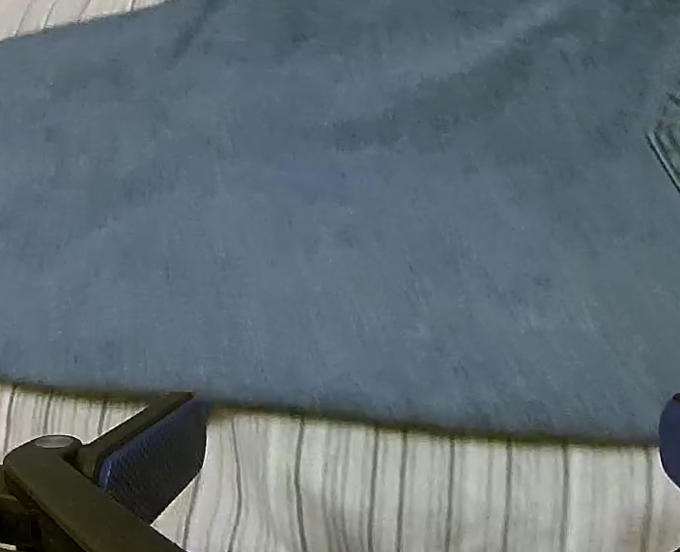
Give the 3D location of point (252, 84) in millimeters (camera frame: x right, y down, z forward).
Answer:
(-41, -87, 322)

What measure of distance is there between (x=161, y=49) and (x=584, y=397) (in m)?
0.252

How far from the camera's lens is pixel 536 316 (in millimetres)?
248

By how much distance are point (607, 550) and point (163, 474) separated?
0.567 feet

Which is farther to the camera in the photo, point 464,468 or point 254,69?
point 254,69

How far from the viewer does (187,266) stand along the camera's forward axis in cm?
28.2

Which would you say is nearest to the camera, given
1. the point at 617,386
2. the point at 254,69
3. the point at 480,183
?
the point at 617,386

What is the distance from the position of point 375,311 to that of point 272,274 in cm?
4.3

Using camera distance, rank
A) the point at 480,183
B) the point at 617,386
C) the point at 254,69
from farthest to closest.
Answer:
the point at 254,69, the point at 480,183, the point at 617,386

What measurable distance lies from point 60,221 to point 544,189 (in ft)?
0.668

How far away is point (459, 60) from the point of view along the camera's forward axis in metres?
0.296

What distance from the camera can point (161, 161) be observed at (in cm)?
30.8

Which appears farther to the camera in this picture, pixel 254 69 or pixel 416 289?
pixel 254 69

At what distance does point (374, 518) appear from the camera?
0.237m

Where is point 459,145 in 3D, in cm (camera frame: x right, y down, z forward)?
(4.7, -5.2, 28.2)

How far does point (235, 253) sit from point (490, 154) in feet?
0.353

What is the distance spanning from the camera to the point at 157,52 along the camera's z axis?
33.7 centimetres

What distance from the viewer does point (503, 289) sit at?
0.838 feet

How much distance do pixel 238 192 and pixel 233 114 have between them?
4.2 centimetres

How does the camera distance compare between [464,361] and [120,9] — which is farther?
[120,9]

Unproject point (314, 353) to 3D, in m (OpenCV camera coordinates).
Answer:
(-0.009, 0.028, 0.257)

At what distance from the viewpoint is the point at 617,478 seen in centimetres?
22.7

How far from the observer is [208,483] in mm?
258
